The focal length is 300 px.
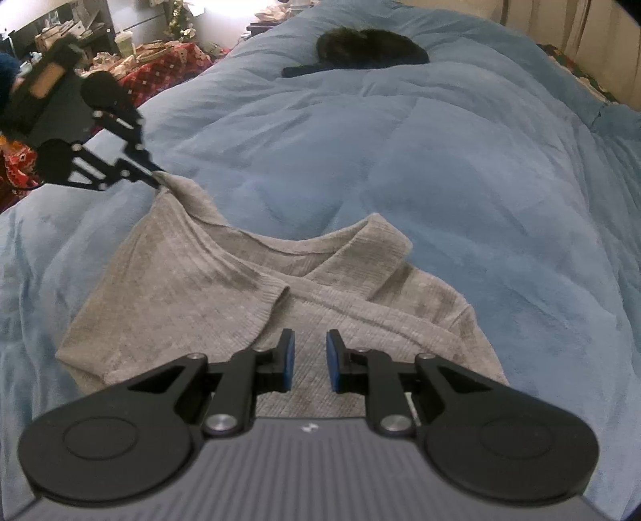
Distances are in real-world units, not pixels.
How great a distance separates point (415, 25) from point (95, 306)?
45.75 inches

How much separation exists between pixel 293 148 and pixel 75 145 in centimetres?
24.5

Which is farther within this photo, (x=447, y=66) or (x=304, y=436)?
(x=447, y=66)

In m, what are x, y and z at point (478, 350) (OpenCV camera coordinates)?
(0.097, 0.050, 0.157)

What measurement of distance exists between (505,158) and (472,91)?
228 millimetres

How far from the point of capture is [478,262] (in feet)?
0.66

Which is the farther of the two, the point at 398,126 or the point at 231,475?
the point at 398,126

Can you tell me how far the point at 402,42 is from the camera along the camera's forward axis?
602mm

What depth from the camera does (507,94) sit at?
1.374ft

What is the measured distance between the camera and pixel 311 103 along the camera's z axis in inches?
17.82

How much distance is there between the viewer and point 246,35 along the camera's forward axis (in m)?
1.58

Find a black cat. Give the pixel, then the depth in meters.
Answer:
[368,48], 0.602 meters

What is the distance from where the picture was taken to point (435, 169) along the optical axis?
0.28 meters

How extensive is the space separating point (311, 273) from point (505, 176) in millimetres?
234

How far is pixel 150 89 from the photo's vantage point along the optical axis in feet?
3.32

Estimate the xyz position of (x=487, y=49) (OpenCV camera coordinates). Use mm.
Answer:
(519, -659, 613)

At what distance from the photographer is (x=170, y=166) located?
0.35 meters

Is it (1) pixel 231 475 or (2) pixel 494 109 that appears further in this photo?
(2) pixel 494 109
